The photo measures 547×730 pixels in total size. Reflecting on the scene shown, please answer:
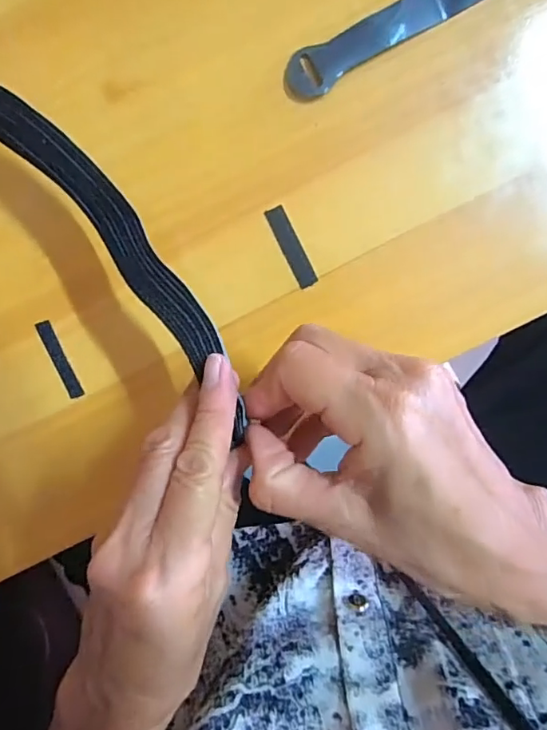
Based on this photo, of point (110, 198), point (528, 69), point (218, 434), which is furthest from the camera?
point (528, 69)

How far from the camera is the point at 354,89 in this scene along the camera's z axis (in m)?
0.276

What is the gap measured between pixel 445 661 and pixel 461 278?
0.190 metres

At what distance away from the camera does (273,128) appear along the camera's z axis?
0.279m

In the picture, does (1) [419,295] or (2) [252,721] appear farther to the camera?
(1) [419,295]

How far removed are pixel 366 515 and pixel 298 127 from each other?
20.3cm

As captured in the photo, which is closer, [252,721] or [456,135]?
[252,721]

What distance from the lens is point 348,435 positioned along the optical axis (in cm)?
17.9

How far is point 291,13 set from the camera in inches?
10.61

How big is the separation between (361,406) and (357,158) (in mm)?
166

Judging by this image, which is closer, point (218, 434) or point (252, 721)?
point (218, 434)

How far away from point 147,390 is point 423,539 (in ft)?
0.581

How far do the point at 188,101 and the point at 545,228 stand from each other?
0.680 feet

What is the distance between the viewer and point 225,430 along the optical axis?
0.204 meters

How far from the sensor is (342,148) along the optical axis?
282mm

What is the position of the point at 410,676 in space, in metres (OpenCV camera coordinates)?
(0.061, 0.139, 0.245)

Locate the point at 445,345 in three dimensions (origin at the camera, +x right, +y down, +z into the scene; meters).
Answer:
(0.095, -0.011, 0.294)

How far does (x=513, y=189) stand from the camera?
0.940 ft

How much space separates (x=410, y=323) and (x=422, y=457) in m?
0.131

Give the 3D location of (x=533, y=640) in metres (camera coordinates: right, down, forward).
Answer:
(0.119, 0.125, 0.252)

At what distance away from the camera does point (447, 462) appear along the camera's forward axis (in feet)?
0.589

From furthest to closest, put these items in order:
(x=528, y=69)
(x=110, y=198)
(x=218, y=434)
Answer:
(x=528, y=69) → (x=110, y=198) → (x=218, y=434)

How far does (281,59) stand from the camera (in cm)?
27.3
